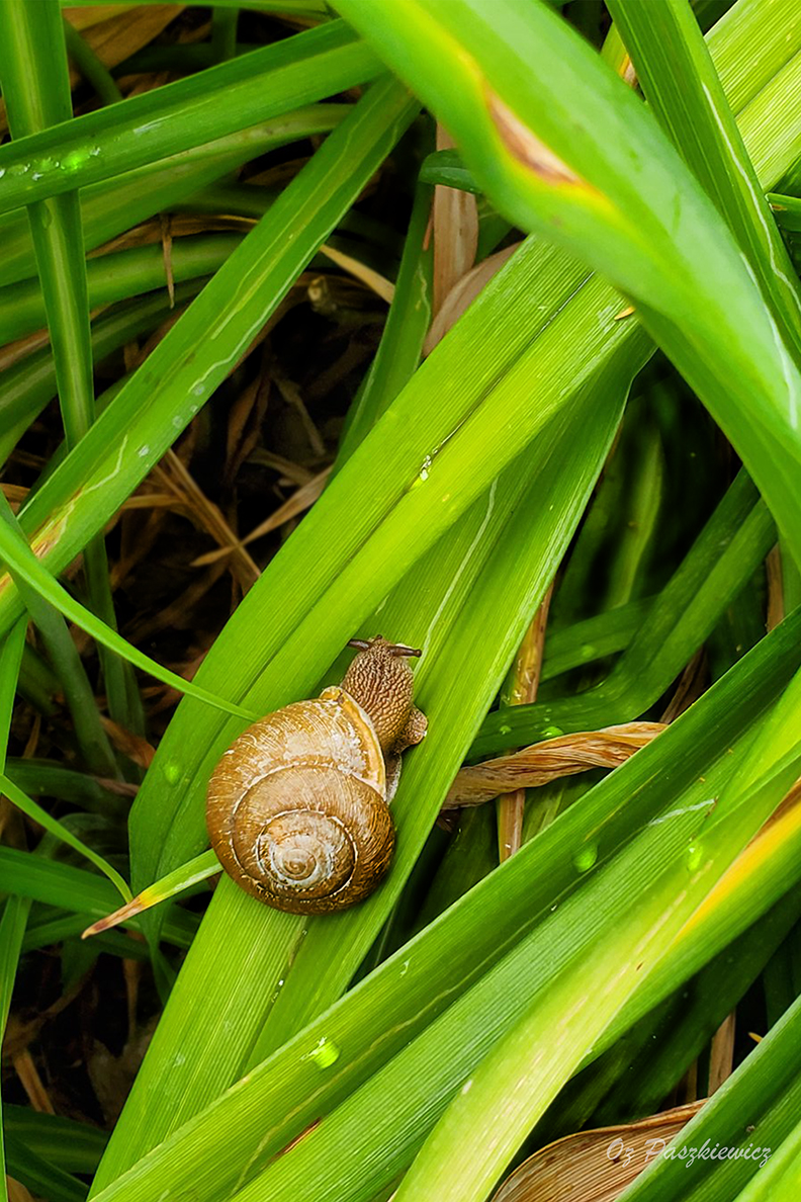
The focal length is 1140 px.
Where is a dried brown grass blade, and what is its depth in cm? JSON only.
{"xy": [549, 761], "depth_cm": 14.7}
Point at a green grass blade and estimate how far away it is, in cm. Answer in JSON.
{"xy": [655, 632], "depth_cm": 15.3}
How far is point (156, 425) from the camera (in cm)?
13.9
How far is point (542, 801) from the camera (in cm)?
15.4
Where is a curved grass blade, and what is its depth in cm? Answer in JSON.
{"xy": [160, 892], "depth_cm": 13.1}
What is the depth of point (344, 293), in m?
0.204
